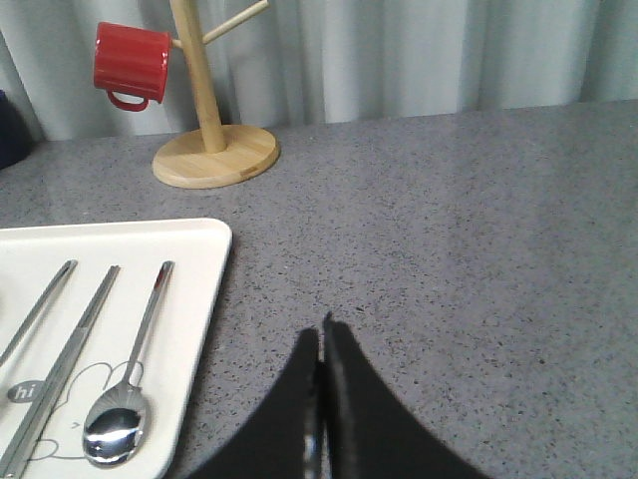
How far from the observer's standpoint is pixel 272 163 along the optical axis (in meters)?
0.572

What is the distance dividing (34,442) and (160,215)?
245 mm

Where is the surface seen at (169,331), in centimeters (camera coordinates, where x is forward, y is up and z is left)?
(36.5, -7.7, 10.8)

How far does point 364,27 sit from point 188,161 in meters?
0.262

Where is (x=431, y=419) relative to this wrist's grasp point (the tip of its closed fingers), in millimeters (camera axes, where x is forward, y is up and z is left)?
(175, -81, -65)

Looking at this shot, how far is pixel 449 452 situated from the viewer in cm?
6.6

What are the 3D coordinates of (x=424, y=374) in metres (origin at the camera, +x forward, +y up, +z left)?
(0.317, -0.094, -0.070)

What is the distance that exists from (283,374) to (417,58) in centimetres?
59.1

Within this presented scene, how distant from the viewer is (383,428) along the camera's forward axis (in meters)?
0.072

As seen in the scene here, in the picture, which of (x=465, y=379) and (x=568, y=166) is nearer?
(x=465, y=379)

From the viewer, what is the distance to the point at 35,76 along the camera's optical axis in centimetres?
62.9

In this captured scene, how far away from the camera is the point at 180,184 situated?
53.7cm

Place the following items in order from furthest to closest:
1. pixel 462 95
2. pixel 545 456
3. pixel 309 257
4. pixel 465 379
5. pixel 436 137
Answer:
pixel 462 95
pixel 436 137
pixel 309 257
pixel 465 379
pixel 545 456

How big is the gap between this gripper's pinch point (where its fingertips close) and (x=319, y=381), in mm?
27

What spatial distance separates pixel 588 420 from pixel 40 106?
69.1cm

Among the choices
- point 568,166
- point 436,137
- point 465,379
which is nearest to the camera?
point 465,379

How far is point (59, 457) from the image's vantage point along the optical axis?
29.2cm

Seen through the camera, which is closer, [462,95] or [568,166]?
[568,166]

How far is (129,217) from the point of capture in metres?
0.499

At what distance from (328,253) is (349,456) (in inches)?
14.18

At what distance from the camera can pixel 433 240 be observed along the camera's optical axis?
1.413ft

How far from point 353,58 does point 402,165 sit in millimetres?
159

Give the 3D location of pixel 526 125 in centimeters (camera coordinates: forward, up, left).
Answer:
(60.3, 12.5, -25.7)

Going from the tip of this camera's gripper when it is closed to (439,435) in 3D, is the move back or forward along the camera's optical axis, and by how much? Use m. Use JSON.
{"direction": "forward", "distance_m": 0.166}

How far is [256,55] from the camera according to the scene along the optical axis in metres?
0.610

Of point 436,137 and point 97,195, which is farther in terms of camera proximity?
point 436,137

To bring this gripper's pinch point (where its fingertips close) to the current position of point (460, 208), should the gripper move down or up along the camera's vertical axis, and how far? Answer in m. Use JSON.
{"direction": "up", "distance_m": 0.051}
